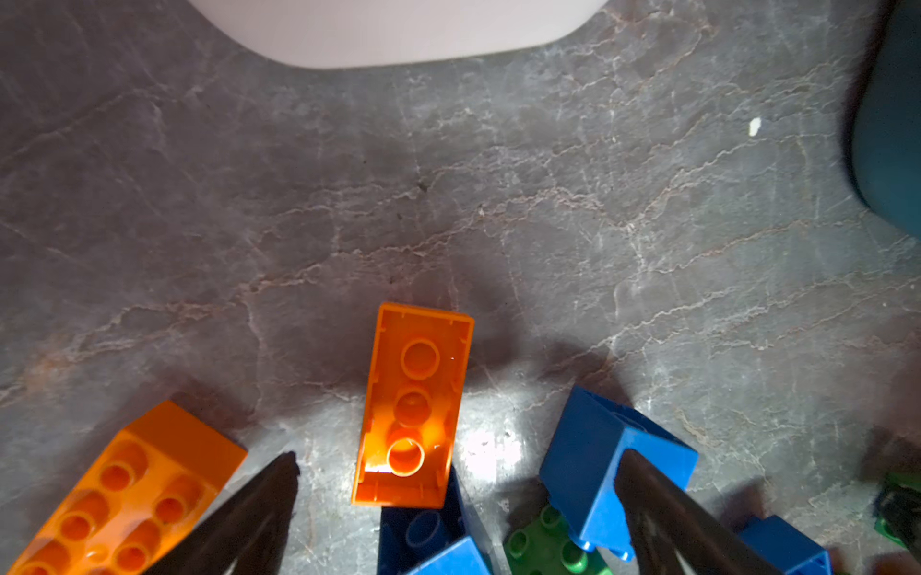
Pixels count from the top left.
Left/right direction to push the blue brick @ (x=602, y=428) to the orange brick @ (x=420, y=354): left.
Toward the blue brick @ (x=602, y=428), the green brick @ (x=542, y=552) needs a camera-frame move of 18mm to the right, 50mm up and 12mm back.
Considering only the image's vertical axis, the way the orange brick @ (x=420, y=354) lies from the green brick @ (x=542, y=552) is up.
